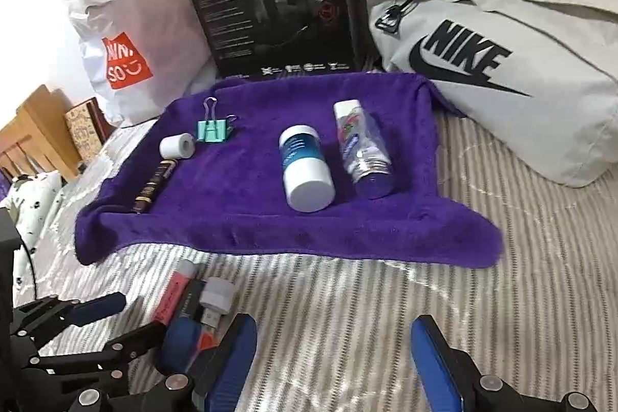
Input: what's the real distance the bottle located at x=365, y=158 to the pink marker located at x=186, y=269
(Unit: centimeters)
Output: 16.8 cm
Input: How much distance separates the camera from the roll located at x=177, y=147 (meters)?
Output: 0.309 m
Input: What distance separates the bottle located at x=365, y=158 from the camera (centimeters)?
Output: 23.5 cm
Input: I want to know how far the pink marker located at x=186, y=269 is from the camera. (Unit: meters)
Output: 0.235 m
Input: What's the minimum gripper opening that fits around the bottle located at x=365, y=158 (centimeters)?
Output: 3.6 cm
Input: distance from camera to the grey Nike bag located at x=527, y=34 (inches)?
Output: 7.0 in
